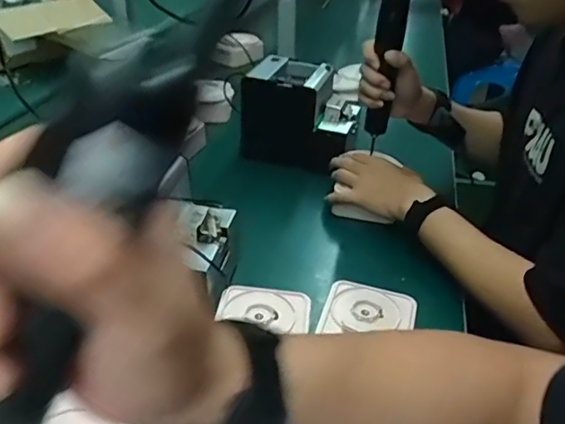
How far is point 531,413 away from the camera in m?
0.280

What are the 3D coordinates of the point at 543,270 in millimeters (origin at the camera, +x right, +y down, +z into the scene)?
(270, 60, 537)

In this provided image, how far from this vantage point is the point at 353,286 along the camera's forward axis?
0.594 meters

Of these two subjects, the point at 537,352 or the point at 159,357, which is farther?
the point at 537,352

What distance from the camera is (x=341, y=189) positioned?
0.772 meters

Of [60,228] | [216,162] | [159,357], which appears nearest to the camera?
[60,228]

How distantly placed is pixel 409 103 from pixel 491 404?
560mm

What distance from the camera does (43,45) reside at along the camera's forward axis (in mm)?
1222

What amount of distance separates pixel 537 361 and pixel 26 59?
1.262 meters

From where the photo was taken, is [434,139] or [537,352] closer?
[537,352]

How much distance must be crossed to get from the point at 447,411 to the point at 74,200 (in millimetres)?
225

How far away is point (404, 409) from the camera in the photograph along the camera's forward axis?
0.913 feet

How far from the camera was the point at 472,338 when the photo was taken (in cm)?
33.1

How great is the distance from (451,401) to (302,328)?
0.936 ft

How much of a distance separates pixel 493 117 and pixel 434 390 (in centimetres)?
62.7

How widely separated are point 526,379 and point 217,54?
3.947 feet

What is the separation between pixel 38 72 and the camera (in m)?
1.300

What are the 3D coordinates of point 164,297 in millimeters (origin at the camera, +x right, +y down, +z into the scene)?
(-38, 28, 174)

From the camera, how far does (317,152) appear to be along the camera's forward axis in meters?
0.886

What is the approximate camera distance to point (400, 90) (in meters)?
0.744

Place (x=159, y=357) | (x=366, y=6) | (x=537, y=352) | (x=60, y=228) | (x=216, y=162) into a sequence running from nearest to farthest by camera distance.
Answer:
(x=60, y=228) < (x=159, y=357) < (x=537, y=352) < (x=216, y=162) < (x=366, y=6)

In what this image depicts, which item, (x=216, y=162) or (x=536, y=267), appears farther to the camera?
(x=216, y=162)

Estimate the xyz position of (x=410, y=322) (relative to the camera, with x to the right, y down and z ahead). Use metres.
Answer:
(0.136, 0.118, 0.561)
